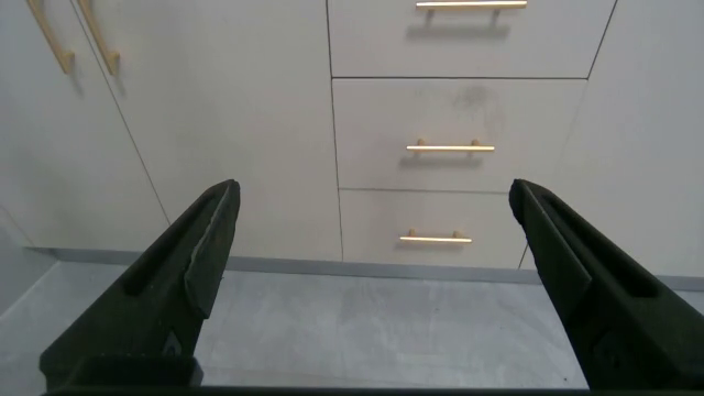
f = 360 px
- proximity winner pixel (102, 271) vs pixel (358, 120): pixel (358, 120)
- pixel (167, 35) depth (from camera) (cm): 56.5
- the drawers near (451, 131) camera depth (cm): 62.3
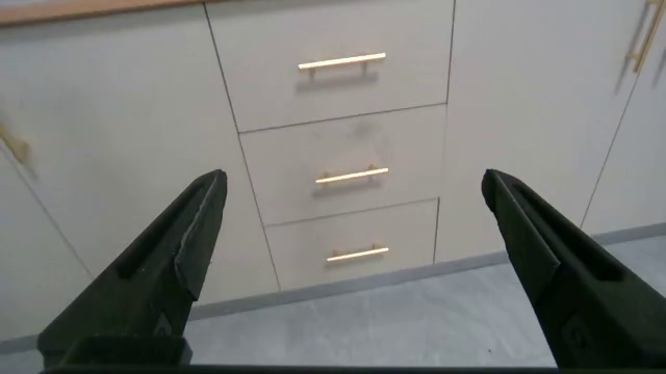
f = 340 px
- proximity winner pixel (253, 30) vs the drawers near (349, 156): pixel (253, 30)
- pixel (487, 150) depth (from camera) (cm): 73.9
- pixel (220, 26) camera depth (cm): 53.2
